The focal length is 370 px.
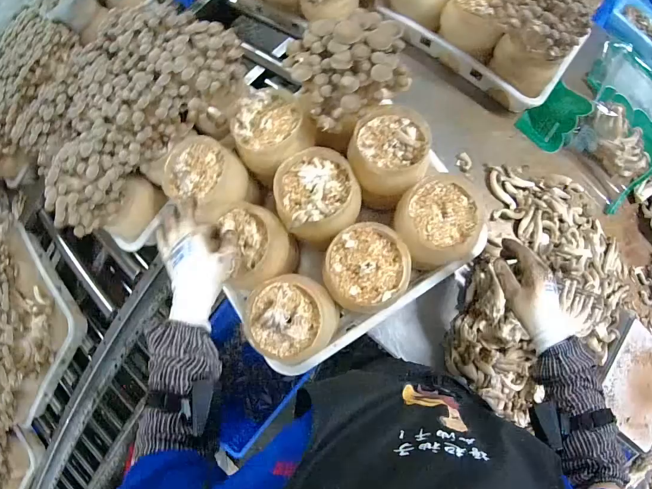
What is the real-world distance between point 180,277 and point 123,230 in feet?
0.970

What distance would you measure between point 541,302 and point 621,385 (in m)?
0.347

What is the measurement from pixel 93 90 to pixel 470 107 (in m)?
0.799

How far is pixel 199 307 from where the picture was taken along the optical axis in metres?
0.445

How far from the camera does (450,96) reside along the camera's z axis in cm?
75.6

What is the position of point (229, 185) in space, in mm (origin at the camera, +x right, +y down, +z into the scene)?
(-156, -97, 573)

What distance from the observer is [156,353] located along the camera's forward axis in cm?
40.1

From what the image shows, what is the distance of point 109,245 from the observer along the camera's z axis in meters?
0.801

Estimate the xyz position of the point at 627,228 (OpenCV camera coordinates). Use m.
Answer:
(0.703, -0.061, 0.637)

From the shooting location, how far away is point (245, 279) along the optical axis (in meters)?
0.550

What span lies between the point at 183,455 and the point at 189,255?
25.0 cm

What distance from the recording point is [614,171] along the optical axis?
63.7cm

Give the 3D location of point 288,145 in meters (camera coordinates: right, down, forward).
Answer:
(-0.060, -0.157, 0.560)

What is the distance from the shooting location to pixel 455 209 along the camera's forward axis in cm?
52.9

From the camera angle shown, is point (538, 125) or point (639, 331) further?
point (538, 125)

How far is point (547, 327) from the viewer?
0.410 m

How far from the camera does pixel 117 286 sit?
1.373 meters

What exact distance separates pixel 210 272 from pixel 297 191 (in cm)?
18.3

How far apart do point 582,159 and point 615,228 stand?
0.177m

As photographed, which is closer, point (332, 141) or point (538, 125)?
point (332, 141)
